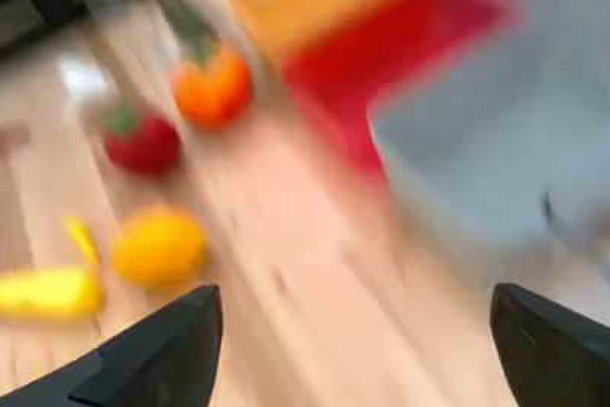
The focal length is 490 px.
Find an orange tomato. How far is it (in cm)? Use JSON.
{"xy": [213, 85], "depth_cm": 44.7}
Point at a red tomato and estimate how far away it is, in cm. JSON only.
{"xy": [143, 151], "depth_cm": 43.2}
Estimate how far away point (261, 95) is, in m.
0.498
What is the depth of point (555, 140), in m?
0.381
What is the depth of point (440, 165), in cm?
39.6
